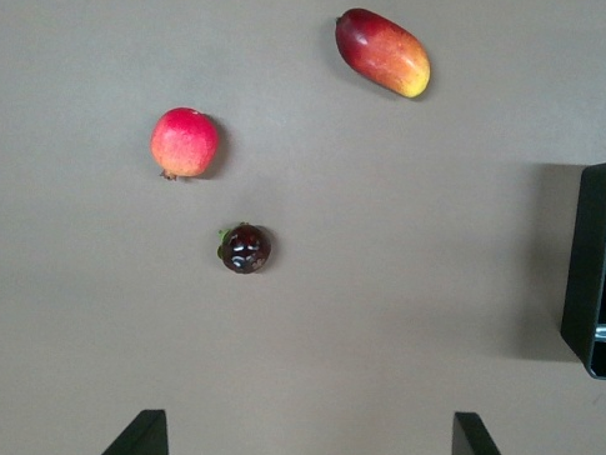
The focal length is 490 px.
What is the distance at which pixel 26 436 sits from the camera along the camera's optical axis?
27.97 inches

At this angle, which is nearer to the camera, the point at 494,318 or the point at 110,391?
the point at 494,318

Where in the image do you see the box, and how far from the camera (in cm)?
(585,275), 53.2 cm

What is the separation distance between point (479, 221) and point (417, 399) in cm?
25.0

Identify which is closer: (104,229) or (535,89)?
(535,89)

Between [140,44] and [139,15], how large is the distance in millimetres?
33

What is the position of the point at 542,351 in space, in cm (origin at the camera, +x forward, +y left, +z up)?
(60.1, -31.3, -16.2)

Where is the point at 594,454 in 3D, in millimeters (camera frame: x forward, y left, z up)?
(607, -394, -307)

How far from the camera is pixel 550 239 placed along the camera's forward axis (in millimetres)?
584

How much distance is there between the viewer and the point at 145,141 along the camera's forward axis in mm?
636

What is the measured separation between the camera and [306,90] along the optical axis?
60.2 cm

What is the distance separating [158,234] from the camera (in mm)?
649

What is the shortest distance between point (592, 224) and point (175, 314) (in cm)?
53.0

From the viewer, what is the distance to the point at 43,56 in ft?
2.101

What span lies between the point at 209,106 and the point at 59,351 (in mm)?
397

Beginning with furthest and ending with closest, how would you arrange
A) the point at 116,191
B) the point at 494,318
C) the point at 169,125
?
the point at 116,191 > the point at 494,318 > the point at 169,125

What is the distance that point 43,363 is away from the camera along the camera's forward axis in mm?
693

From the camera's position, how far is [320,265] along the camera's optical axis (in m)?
0.626
